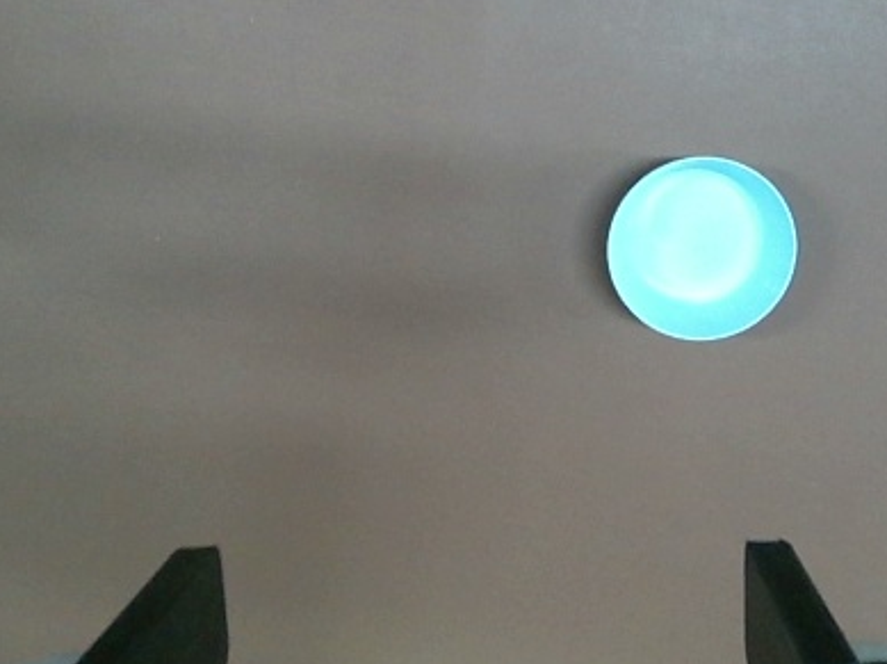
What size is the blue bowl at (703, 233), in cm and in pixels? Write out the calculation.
True size: about 12.2 cm
Edges: (607, 248), (796, 248)
Size in pixels = 796 - 607 = 189 px
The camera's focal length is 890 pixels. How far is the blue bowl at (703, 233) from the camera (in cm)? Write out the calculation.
Depth = focal length * true size / size in pixels = 890 * 12.2 / 189 = 57.4 cm
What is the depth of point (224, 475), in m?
0.654
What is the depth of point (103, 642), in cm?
11.8
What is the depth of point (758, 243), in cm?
58.2
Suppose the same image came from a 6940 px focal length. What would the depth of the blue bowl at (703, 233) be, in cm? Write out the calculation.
Depth = focal length * true size / size in pixels = 6940 * 12.2 / 189 = 448.0 cm
